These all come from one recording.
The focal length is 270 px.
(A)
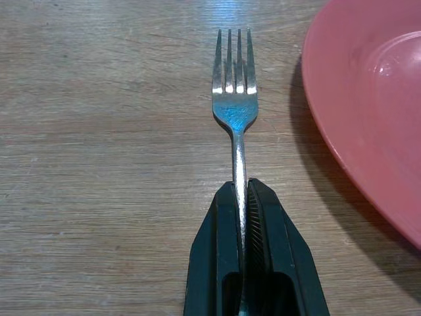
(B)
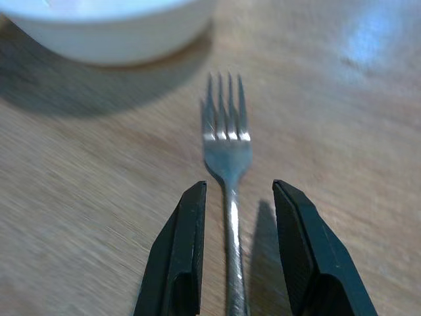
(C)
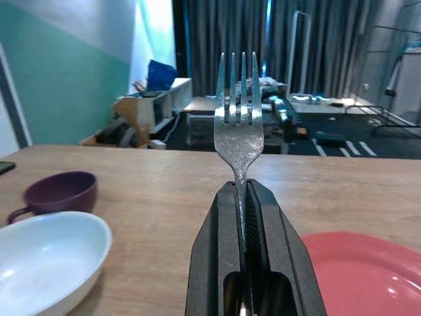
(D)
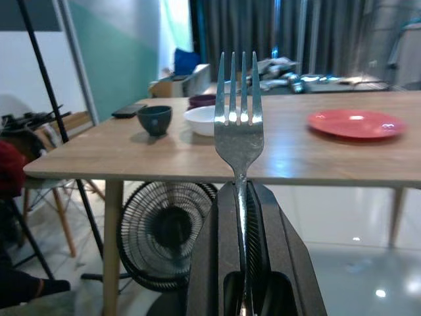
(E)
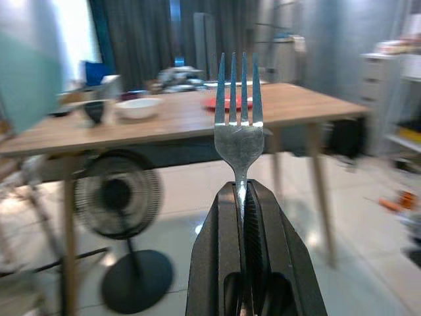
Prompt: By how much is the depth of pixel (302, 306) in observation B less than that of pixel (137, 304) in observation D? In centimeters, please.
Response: 85.8 cm

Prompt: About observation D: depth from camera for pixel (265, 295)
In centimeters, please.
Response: 7.0 cm

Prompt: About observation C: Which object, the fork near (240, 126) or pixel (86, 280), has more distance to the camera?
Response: pixel (86, 280)

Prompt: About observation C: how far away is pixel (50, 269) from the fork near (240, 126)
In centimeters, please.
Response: 29.6 cm

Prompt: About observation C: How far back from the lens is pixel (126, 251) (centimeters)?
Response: 33.4 cm

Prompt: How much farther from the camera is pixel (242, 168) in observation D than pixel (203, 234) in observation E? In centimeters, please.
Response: 3.8 cm

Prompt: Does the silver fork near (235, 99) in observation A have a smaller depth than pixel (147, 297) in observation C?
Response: yes

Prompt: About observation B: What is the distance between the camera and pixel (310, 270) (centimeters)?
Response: 6.7 cm

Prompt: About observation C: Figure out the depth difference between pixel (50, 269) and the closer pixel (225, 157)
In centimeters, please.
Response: 17.9 cm

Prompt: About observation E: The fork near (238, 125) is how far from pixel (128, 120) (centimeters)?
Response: 83.7 cm

